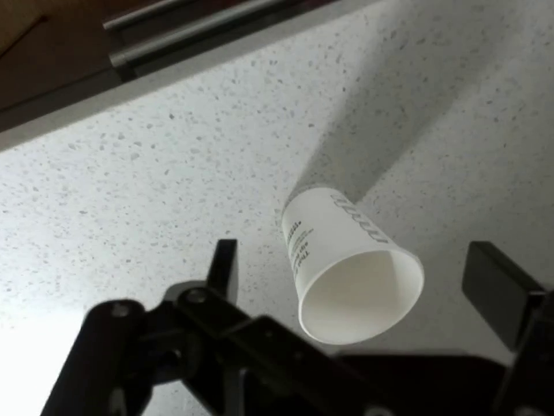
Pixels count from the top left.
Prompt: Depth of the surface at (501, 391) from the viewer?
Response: ~7.4 cm

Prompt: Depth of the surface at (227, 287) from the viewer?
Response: ~12.5 cm

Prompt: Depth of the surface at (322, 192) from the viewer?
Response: ~30.6 cm

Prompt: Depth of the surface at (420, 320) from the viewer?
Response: ~44.9 cm

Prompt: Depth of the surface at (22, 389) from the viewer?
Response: ~35.8 cm

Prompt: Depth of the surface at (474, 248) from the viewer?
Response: ~15.4 cm

